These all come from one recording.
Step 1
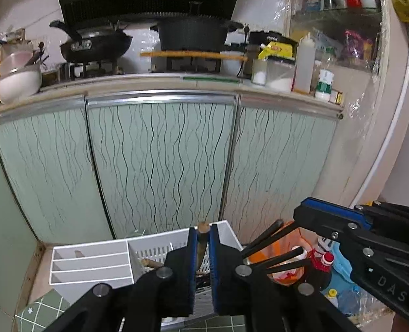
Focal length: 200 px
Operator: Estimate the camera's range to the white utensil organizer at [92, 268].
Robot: Seen from the camera, the white utensil organizer at [92, 268] lies at a depth of 7.1 inches.
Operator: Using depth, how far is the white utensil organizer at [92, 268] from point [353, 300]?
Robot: Going straight from the white utensil organizer at [92, 268] to point [353, 300] covers 35.9 inches.
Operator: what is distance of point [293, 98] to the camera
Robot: Point [293, 98] sits 23.2 inches from the camera.
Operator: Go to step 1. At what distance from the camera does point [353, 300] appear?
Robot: The camera is separated from point [353, 300] by 20.0 inches.
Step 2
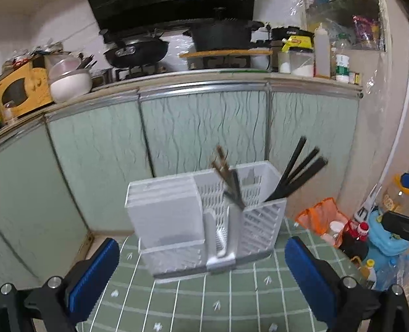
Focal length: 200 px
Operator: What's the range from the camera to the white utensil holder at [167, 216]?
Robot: The image puts the white utensil holder at [167, 216] at a depth of 11.0 inches.
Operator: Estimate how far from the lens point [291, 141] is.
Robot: From the viewpoint of this photo, point [291, 141] is 28.5 inches away.
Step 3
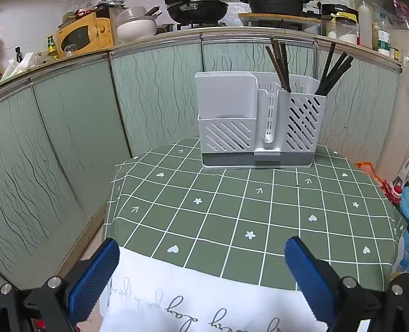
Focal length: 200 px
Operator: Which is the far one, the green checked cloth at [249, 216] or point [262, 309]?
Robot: Between the green checked cloth at [249, 216] and point [262, 309], the one lying at greater depth is the green checked cloth at [249, 216].
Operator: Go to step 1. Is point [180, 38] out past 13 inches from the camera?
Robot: Yes.
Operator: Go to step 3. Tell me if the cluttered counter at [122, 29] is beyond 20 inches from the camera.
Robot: Yes.
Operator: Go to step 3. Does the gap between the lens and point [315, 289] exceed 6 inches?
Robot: No.
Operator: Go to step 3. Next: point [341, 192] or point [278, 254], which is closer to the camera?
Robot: Between point [341, 192] and point [278, 254], the lens is nearest to point [278, 254].
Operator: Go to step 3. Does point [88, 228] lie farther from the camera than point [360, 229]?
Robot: Yes.
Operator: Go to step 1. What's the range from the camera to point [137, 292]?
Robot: Along the camera's viewing axis, point [137, 292] is 2.4 inches out.
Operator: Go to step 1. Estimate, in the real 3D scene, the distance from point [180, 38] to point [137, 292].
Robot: The actual distance between point [180, 38] and point [137, 292] is close to 32.1 inches.
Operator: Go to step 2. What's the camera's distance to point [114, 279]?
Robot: Point [114, 279] sits 13.0 inches from the camera.
